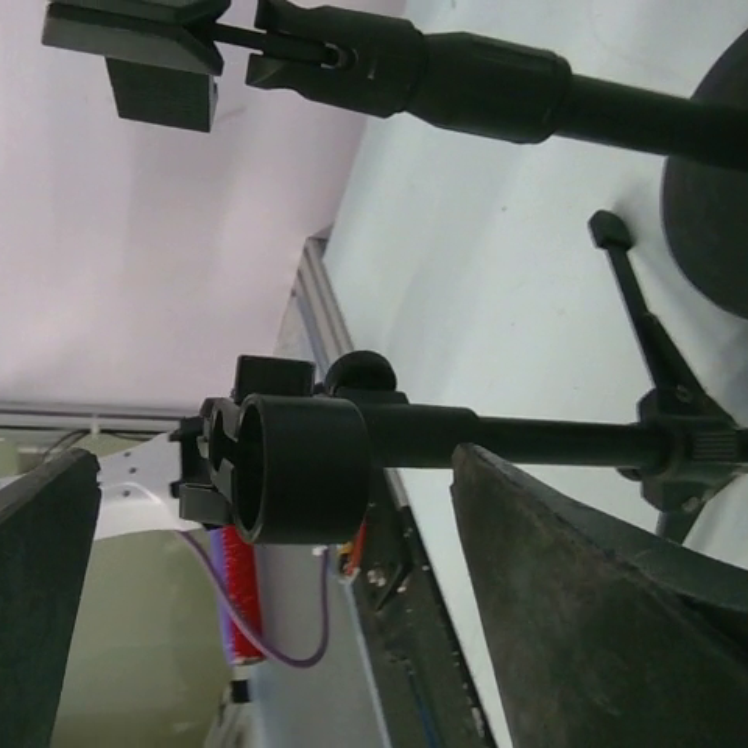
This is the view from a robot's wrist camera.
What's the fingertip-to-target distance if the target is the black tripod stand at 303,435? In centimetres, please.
Around 3.1 cm.
